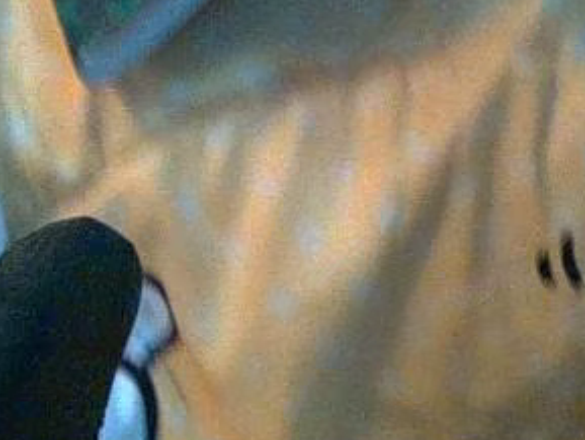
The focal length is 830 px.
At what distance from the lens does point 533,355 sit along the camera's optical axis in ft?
1.112

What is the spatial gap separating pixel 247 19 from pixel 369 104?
54 mm

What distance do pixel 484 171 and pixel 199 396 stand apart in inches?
5.38

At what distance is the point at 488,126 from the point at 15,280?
242 mm

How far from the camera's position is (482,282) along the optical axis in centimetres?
32.0

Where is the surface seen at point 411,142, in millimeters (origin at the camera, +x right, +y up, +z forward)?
(43, 28, 297)

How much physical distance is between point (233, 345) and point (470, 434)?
129 mm

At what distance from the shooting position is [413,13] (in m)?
0.301

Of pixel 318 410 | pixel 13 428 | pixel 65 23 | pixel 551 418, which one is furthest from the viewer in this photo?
pixel 551 418

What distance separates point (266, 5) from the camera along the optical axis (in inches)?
11.82

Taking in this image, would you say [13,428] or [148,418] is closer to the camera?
[13,428]

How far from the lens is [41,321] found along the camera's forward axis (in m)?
0.076

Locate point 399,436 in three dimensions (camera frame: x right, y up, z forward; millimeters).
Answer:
(47, -94, 359)

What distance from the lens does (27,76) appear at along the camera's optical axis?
0.294 meters

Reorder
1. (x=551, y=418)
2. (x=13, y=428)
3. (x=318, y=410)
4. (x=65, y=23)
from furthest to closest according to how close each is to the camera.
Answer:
(x=551, y=418)
(x=318, y=410)
(x=65, y=23)
(x=13, y=428)

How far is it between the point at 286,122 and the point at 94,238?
0.678 feet

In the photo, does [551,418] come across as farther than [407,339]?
Yes

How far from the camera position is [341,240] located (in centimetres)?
29.9

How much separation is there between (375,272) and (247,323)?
0.166 feet

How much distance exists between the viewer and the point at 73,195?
0.974 feet

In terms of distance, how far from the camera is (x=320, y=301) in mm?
305

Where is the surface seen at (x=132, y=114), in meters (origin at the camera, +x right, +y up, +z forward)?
(-0.056, 0.037, 0.293)

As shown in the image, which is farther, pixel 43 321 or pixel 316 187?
pixel 316 187
